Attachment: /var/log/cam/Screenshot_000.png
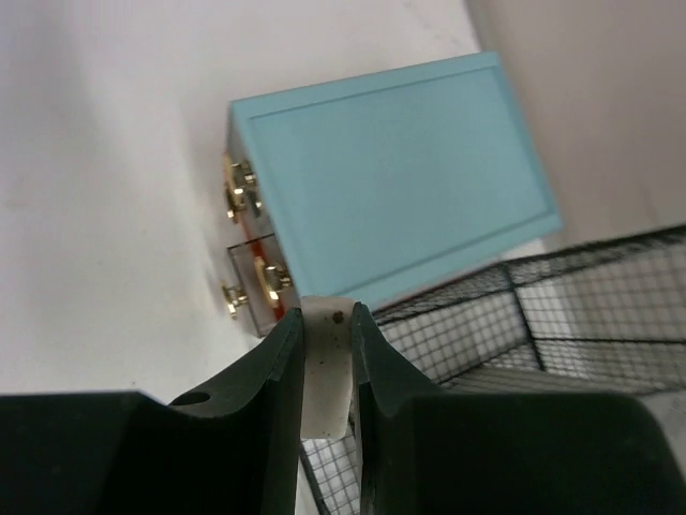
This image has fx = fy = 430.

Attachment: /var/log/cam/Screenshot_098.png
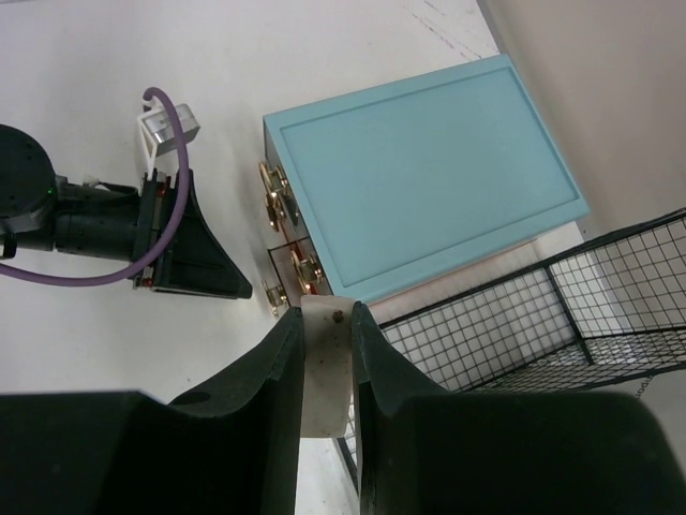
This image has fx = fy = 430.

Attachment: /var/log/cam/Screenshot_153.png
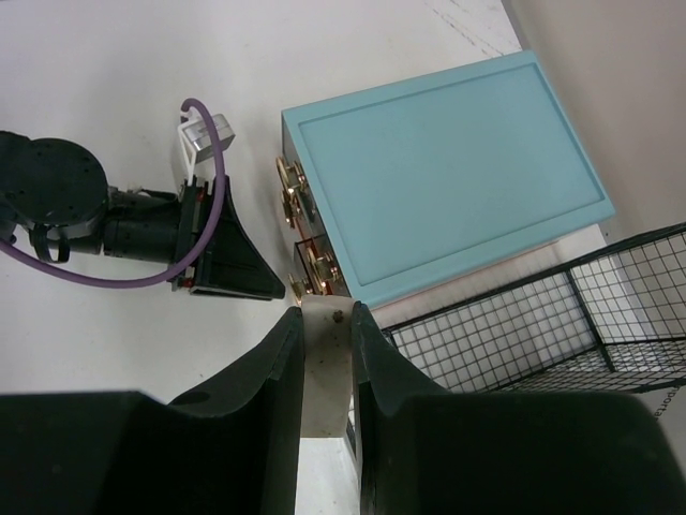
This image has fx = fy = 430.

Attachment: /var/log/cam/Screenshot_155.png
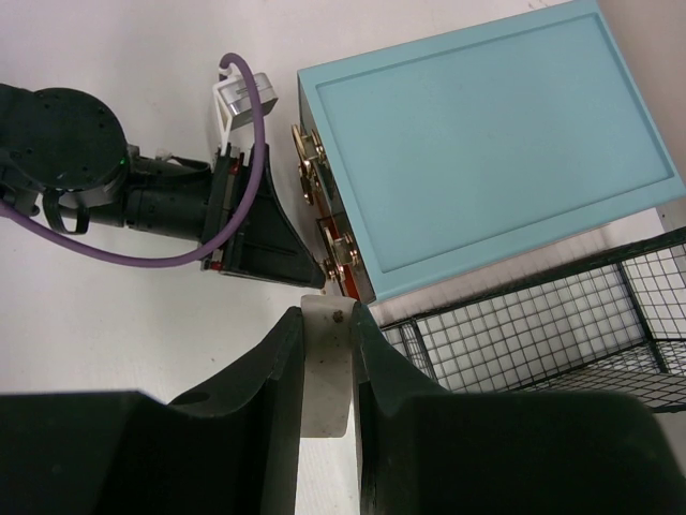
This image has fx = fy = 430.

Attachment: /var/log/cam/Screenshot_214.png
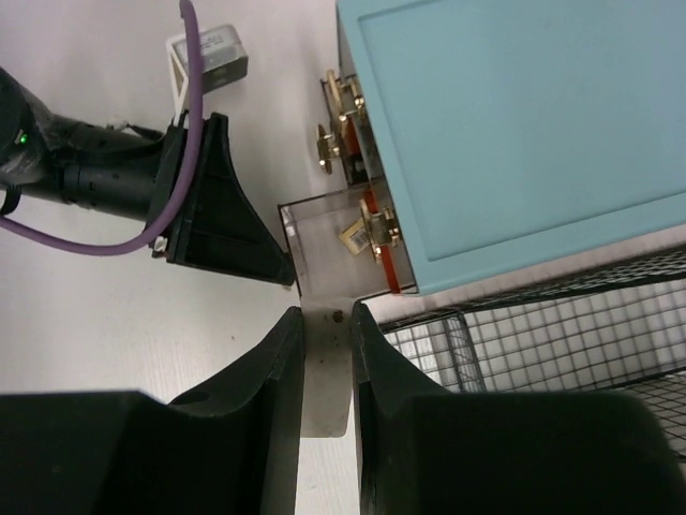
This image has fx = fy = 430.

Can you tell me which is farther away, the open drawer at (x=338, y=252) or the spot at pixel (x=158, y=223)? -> The open drawer at (x=338, y=252).
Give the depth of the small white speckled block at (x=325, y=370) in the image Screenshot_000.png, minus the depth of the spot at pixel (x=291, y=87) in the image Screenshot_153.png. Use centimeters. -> -34.9cm.
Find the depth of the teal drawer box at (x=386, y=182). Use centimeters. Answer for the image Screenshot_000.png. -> About 31.0cm.
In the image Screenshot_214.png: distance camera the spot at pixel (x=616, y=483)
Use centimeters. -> About 2.9cm.
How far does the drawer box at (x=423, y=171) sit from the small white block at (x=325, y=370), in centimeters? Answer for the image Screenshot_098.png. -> About 24.5cm.
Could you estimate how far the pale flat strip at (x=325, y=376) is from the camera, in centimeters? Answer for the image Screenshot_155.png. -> About 14.6cm.
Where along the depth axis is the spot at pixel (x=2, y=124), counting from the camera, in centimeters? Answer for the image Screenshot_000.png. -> About 36.8cm.
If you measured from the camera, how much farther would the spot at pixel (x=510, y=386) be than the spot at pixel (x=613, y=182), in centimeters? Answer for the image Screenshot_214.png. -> About 13.4cm.
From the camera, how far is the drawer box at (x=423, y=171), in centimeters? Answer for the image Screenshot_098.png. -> About 33.7cm.
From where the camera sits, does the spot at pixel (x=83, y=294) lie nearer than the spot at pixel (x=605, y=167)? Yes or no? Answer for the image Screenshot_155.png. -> No.
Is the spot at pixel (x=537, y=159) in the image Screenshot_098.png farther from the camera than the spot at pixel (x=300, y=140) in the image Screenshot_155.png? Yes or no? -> Yes.
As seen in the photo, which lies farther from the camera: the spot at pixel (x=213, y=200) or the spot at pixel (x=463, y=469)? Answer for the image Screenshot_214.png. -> The spot at pixel (x=213, y=200).
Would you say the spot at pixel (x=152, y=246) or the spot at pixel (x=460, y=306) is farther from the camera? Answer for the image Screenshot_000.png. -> The spot at pixel (x=460, y=306).
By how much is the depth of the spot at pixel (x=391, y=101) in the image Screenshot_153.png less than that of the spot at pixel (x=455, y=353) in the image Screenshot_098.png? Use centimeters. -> 11.8cm.
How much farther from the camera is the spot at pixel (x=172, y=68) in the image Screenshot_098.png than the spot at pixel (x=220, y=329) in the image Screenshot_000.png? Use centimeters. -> 8.3cm.
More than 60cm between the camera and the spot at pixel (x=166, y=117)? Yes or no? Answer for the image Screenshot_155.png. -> No.
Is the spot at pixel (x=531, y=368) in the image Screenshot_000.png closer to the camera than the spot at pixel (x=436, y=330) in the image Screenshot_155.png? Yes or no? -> No.
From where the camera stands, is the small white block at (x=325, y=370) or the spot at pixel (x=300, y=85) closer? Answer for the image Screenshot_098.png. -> The small white block at (x=325, y=370).
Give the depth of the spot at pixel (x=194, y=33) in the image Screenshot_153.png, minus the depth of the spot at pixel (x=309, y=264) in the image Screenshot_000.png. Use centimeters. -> 20.8cm.
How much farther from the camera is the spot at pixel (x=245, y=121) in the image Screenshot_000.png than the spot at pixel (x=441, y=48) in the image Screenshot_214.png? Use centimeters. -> 6.5cm.
